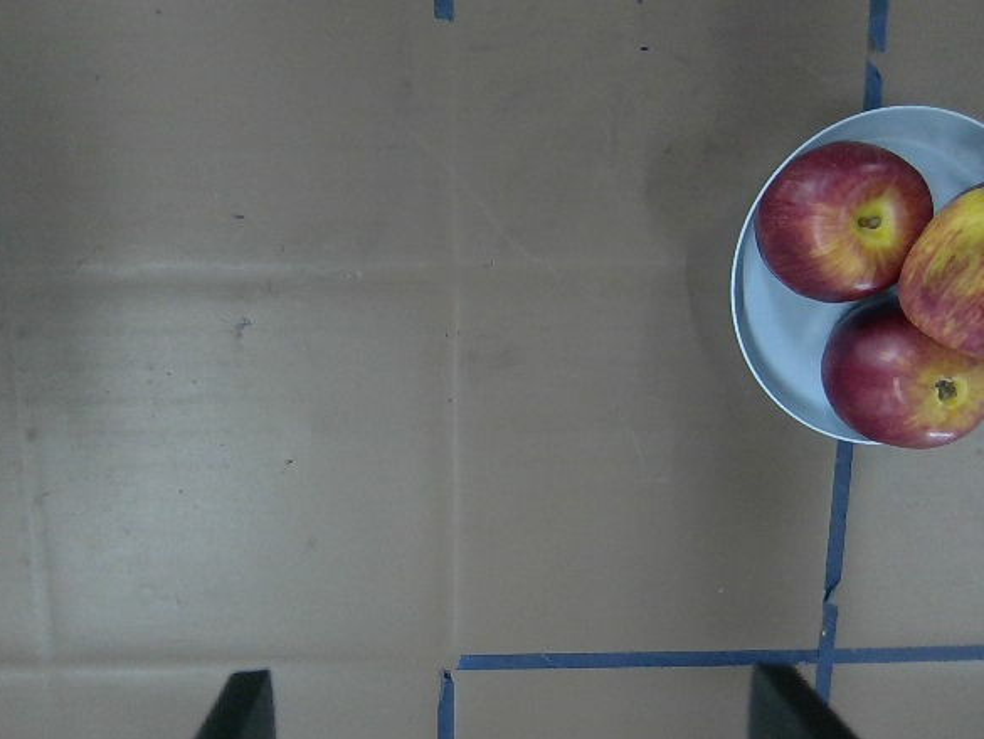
Tool tip moves 4.9 inches along its heading. Still short of the plate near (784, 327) afterwards? yep
Distance and direction, both horizontal and vertical, from the gripper's aim to the plate? The gripper is lined up with the plate once it moves 6.9 inches to the right and 2.9 inches up.
